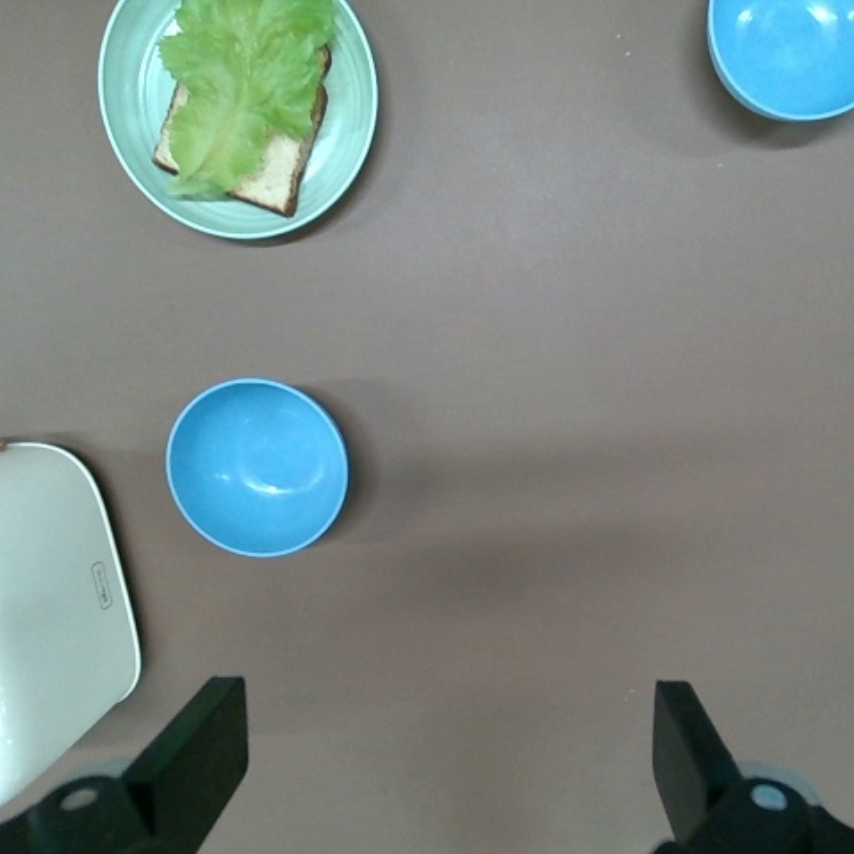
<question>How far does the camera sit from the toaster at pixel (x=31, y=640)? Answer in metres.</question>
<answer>0.461 m</answer>
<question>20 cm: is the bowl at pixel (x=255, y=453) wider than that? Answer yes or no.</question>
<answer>no</answer>
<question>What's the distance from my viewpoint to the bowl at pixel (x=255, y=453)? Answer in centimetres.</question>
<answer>54.5 cm</answer>
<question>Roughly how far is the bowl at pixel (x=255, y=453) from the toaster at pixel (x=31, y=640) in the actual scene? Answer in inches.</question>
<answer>7.6 in</answer>
